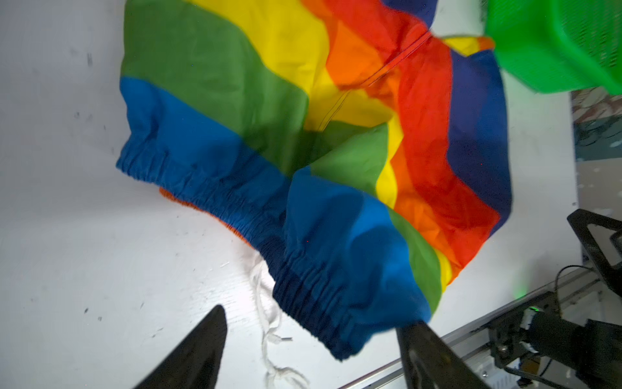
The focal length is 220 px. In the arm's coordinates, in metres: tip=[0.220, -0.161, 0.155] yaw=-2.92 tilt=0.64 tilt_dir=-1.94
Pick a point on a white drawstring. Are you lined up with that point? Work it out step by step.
White drawstring: at (292, 376)
Where the gripper would land if lowered vertically: (295, 301)
Offset right in the image ≈ 0.042 m
Offset up in the image ≈ -0.130 m
Image right, in the arm's axes = (cos(yaw), sin(yaw)) = (cos(-2.92), sin(-2.92)) = (-0.976, -0.220)
Image up, in the arm's axes = (-sin(yaw), cos(yaw)) = (0.220, -0.976)
Move = offset right × image right + offset up × image up = 0.042 × (-0.976, -0.220) + (-0.130) × (0.220, -0.976) = (-0.070, 0.118) m
Goal = tip + move = (0.220, -0.161) + (-0.070, 0.118) = (0.150, -0.043) m
Distance to move = √((-0.070)² + 0.118²) = 0.137 m
Lined up (within 0.02 m)? 0.137 ≥ 0.02, so no
